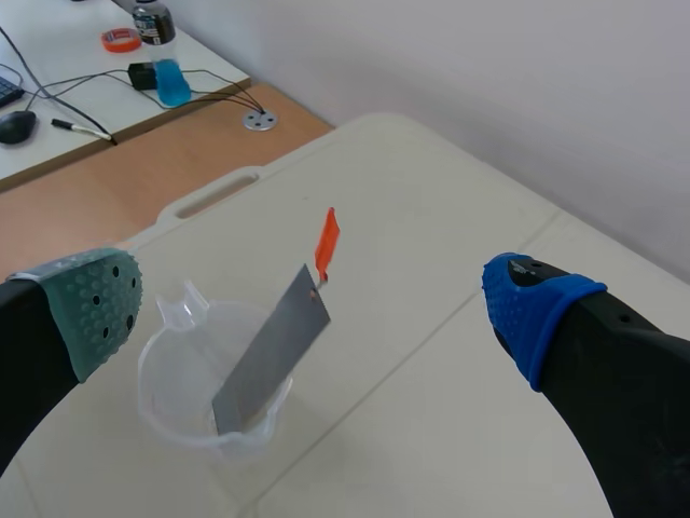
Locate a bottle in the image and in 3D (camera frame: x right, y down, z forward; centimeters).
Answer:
[162,54], at (-38.7, -41.4, 85.4)

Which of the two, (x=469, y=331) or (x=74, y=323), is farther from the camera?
(x=469, y=331)

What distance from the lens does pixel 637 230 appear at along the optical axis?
0.561 meters

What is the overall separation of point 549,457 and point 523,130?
44.9 centimetres

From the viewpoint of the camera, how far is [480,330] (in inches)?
14.84

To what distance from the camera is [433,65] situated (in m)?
0.646

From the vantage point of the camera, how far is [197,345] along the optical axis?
290mm

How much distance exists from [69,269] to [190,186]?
74.9 centimetres

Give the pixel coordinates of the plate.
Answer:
(270, 362)

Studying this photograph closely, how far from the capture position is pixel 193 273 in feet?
1.305

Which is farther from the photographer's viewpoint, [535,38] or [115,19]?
[115,19]

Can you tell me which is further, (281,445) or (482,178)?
(482,178)

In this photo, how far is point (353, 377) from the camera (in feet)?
1.133

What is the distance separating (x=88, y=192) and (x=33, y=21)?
0.726m

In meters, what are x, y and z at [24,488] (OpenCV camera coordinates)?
(-0.223, 0.158, 0.284)

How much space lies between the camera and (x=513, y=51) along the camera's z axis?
54.8cm

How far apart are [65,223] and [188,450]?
586 mm

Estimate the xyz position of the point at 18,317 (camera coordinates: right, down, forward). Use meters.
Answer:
(-0.061, 0.011, 0.076)

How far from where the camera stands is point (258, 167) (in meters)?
0.492
